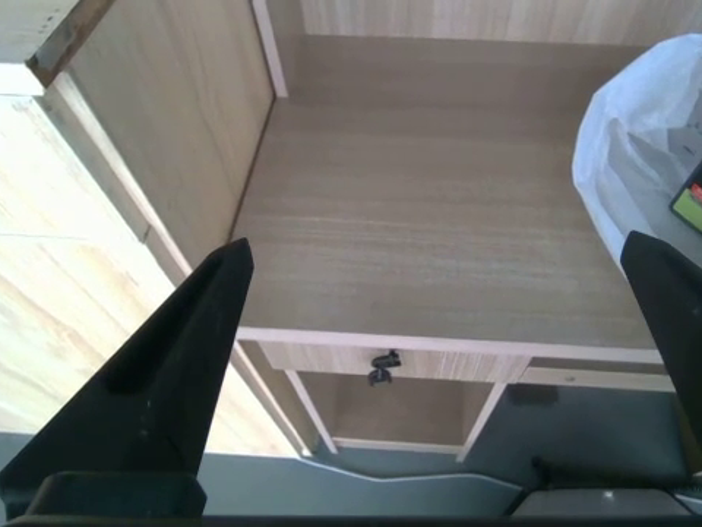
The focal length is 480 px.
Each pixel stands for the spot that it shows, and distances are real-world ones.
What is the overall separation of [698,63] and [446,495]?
0.892 metres

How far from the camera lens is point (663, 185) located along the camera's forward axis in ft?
1.651

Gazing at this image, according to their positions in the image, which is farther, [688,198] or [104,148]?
[688,198]

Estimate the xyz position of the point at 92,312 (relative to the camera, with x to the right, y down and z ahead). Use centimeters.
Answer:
(-24.3, 4.7, 47.5)

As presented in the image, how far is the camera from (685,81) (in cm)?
49.7

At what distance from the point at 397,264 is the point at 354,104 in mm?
246

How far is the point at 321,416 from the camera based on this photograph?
0.837 metres

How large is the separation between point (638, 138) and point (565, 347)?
0.299 m

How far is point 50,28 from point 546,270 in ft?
1.377

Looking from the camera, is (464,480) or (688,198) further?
(464,480)

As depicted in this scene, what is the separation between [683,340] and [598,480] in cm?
109.4

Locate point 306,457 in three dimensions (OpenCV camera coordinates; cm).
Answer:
(-9.3, 43.1, 106.4)

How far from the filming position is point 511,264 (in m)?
0.463

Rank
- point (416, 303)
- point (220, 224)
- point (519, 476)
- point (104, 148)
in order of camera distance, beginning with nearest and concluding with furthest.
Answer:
point (104, 148) → point (416, 303) → point (220, 224) → point (519, 476)

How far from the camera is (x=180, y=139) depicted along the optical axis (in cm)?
39.9

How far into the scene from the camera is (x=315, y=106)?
1.998ft

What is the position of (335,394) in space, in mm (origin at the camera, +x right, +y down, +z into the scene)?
(-26, 271, 987)

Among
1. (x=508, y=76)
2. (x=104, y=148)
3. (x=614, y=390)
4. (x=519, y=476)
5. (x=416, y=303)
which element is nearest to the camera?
(x=104, y=148)

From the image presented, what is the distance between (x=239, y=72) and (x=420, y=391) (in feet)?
2.394

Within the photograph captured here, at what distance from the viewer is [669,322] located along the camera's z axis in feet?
0.339

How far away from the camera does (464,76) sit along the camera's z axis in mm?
631

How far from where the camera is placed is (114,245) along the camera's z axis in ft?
1.226

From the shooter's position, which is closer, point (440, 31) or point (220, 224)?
point (220, 224)
